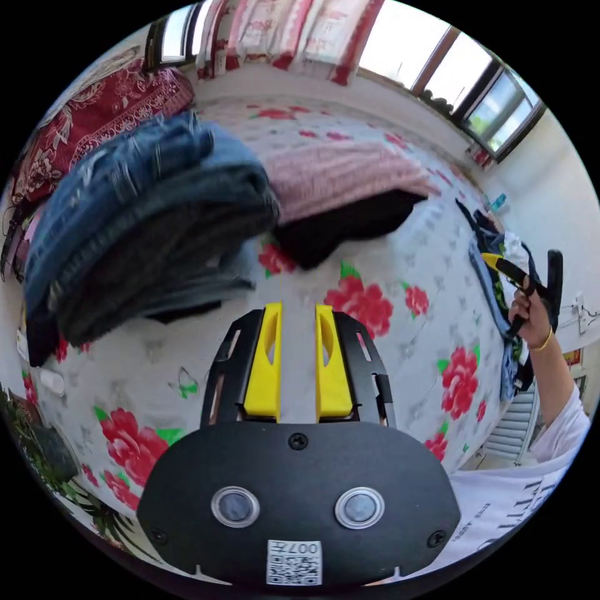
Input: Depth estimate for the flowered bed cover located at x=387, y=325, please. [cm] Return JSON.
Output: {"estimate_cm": 32.8}
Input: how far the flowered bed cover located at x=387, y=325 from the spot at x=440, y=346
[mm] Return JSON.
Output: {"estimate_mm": 171}
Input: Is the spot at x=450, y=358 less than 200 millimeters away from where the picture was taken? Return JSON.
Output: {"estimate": false}
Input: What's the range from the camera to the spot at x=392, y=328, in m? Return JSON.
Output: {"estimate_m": 0.328}
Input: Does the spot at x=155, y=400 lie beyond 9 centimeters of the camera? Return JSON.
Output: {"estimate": true}
